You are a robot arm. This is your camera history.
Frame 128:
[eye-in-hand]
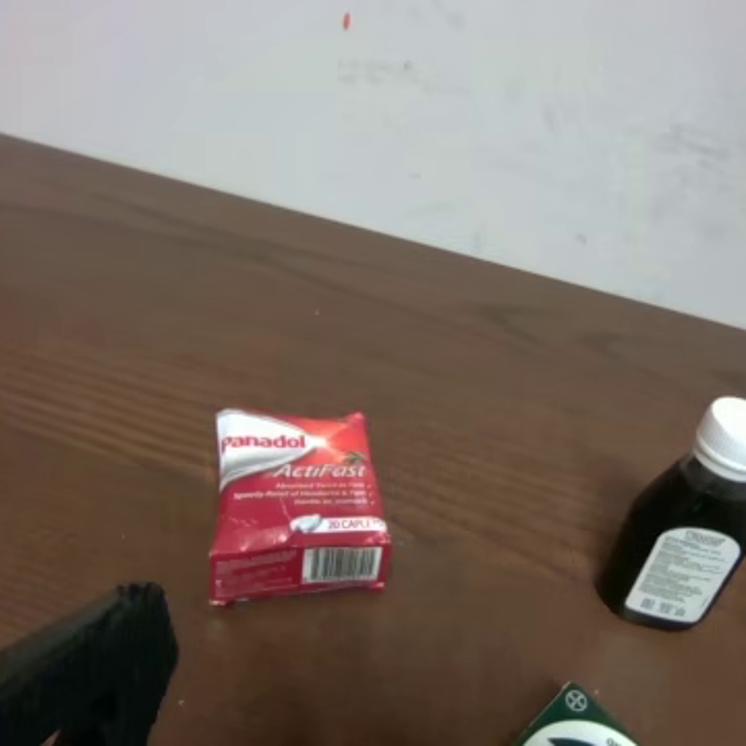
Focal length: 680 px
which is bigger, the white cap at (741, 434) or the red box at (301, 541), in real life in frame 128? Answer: red box
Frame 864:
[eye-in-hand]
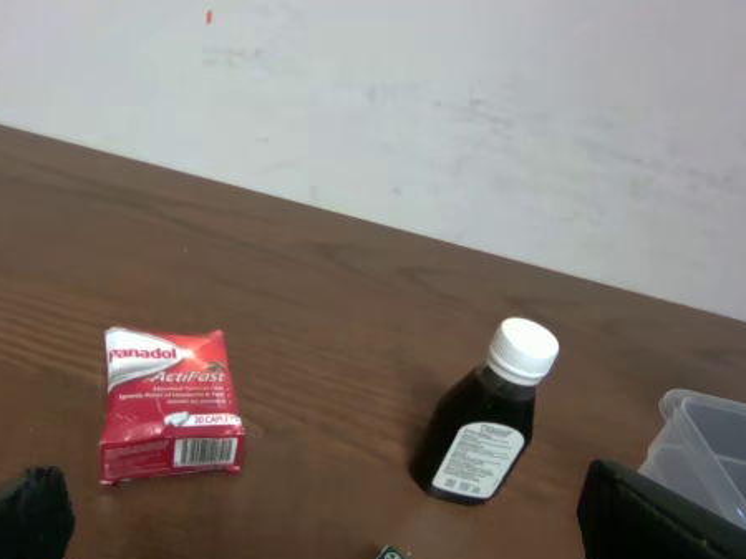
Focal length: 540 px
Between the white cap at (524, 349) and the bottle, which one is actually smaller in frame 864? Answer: white cap
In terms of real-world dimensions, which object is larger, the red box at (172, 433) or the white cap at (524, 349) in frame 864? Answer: red box
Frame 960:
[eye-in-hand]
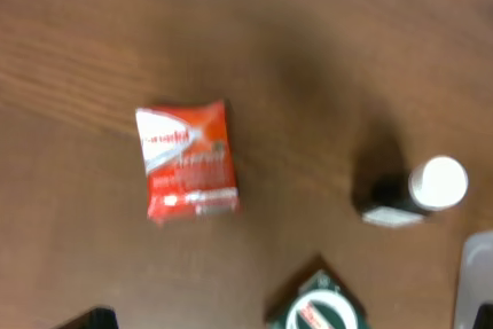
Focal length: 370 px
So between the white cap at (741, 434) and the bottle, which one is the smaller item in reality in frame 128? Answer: white cap
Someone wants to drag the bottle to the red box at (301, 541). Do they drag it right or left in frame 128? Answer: left
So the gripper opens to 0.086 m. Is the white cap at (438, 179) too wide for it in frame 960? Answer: No.
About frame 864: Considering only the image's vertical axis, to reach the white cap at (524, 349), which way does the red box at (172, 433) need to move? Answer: up
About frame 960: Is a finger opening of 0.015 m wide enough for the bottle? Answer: No.
